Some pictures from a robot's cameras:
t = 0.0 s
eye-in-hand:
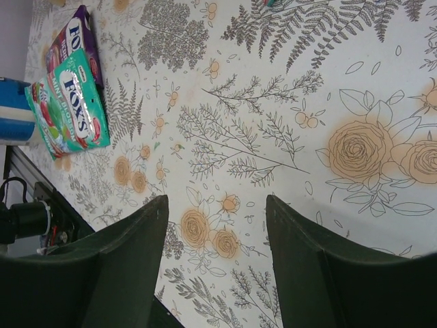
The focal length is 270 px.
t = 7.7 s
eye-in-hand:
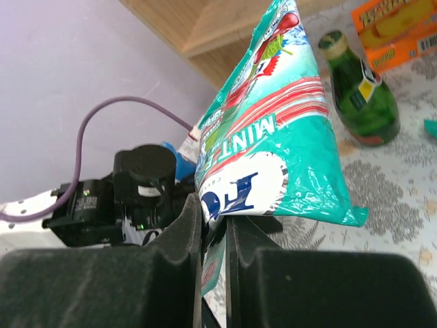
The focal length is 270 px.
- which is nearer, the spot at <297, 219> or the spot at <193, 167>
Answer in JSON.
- {"answer": "spot at <297, 219>"}
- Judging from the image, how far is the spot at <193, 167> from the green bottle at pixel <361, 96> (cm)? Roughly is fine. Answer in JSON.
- {"answer_cm": 34}
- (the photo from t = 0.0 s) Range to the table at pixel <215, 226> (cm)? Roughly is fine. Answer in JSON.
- {"answer_cm": 26}
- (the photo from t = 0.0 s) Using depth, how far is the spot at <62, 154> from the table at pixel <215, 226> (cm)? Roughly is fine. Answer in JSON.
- {"answer_cm": 33}
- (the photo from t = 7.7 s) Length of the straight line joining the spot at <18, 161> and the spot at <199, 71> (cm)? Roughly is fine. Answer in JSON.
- {"answer_cm": 46}
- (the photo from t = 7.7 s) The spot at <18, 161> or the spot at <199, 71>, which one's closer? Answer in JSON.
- {"answer": "spot at <199, 71>"}
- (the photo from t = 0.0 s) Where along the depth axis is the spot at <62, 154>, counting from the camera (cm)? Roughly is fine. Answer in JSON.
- {"answer_cm": 45}
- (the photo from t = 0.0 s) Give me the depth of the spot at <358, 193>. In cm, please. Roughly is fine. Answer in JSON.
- {"answer_cm": 18}
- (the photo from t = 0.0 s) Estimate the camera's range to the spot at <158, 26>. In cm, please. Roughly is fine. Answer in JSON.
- {"answer_cm": 32}
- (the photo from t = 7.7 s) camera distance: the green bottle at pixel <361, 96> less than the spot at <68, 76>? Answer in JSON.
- {"answer": true}
